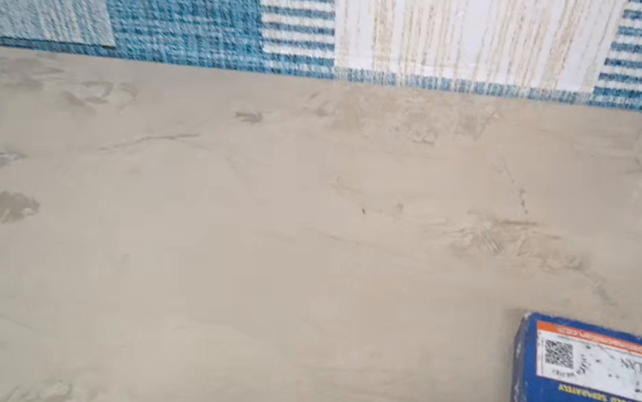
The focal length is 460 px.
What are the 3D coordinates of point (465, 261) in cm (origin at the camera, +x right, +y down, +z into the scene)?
(8.7, 3.4, 26.7)

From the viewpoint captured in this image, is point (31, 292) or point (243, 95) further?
point (243, 95)

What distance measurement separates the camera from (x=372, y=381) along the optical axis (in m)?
0.214

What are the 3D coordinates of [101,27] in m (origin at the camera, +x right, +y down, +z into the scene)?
(-0.202, -0.151, 0.471)

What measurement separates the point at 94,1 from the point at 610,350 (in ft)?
1.591

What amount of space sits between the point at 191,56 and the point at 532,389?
1.359ft

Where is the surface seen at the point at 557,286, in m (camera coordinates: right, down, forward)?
(0.138, 0.046, 0.253)

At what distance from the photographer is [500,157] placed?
342 mm

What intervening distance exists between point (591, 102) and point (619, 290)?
0.840 ft

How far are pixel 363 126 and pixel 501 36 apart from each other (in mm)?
166

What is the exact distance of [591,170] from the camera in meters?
0.332

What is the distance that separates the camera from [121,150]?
0.341 m

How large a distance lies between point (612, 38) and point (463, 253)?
28.2 centimetres

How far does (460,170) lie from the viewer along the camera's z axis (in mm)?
330

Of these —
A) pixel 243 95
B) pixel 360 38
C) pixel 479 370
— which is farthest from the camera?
pixel 360 38

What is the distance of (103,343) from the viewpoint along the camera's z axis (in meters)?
0.232

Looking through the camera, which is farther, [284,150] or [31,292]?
[284,150]

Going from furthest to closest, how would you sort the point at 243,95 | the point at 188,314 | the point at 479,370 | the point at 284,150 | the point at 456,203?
the point at 243,95 > the point at 284,150 > the point at 456,203 > the point at 188,314 > the point at 479,370

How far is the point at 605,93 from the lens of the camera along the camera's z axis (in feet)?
1.420

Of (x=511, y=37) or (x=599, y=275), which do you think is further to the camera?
(x=511, y=37)

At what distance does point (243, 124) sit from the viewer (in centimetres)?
36.9

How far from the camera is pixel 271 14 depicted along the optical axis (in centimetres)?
44.1

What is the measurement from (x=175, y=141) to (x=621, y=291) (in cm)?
30.8
